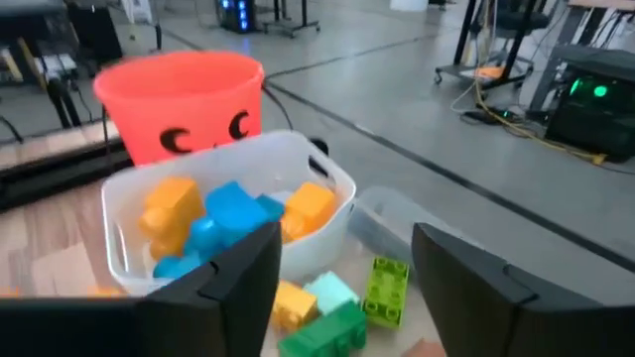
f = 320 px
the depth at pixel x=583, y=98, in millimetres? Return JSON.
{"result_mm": 2148}
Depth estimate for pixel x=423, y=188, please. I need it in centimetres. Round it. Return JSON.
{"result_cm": 183}
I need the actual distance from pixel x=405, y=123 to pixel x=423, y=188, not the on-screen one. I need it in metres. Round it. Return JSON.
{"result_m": 0.82}
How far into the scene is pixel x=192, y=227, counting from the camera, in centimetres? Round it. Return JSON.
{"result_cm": 27}
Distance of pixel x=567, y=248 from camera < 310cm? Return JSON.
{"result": true}
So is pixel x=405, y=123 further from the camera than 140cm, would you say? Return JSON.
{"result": true}
